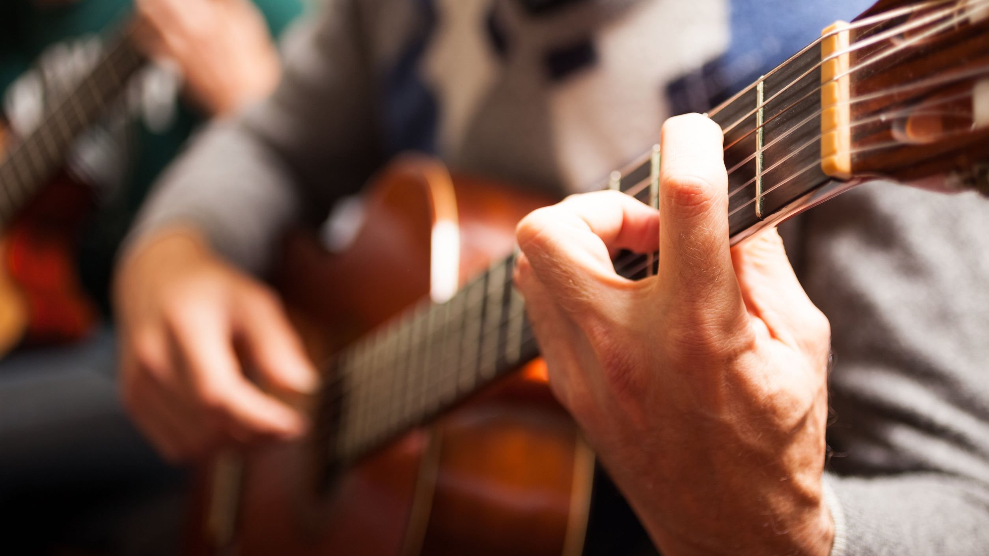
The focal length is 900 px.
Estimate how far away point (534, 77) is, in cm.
49.4
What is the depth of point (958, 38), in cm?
24.1
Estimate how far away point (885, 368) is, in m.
0.347
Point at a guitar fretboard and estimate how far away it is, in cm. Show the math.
Position in the image: (495, 310)
Endpoints: (321, 432), (820, 108)
Size in pixels = sqrt((820 - 321)**2 + (432 - 108)**2) = 595 px
True size ~ 26.0 cm
Distance = focal length * true size / size in pixels = 900 * 26.0 / 595 = 39.3 cm
